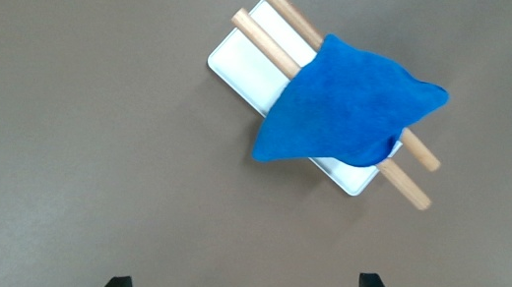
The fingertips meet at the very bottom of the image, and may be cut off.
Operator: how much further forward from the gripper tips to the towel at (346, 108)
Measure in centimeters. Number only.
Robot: 15.6
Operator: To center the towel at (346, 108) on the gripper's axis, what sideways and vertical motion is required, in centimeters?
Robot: right 7.1, up 7.3
